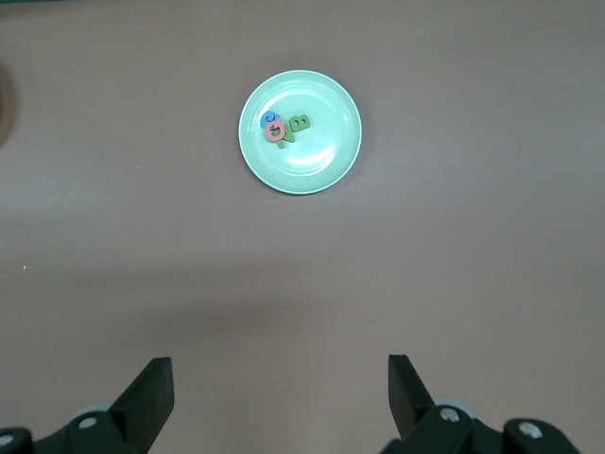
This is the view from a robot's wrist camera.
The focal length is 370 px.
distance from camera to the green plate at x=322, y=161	60.7 cm
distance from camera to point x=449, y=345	62.7 cm
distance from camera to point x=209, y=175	61.5 cm
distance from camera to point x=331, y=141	60.5 cm
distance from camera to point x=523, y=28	60.2 cm
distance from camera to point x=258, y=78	60.8 cm
